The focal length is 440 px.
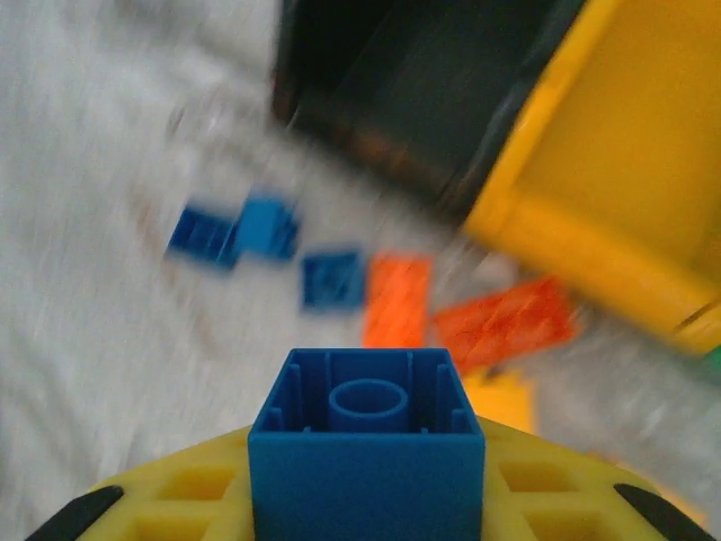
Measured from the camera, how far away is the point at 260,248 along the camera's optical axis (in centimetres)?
22.4

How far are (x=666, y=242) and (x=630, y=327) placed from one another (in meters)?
0.048

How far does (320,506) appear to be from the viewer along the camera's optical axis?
6.0cm

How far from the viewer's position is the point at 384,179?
0.747 ft

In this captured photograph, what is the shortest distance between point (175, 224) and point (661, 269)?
0.256 meters

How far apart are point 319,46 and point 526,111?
0.385ft

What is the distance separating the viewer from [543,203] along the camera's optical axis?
19.7 centimetres

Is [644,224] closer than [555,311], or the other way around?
[555,311]

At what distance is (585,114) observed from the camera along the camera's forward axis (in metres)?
0.246

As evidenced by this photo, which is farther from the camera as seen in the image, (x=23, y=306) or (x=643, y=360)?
(x=23, y=306)

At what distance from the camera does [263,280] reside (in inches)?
9.98

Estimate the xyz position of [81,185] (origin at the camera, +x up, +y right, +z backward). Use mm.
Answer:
(55, -180, -280)

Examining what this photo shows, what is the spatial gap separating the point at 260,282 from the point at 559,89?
0.176m

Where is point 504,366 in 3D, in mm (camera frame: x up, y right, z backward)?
(-50, 74, -228)

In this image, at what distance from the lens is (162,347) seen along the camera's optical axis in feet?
0.828

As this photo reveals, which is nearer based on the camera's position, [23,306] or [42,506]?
[42,506]

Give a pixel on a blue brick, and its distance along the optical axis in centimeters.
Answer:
(366, 450), 5.9 centimeters

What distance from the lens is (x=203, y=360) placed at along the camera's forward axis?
248 mm
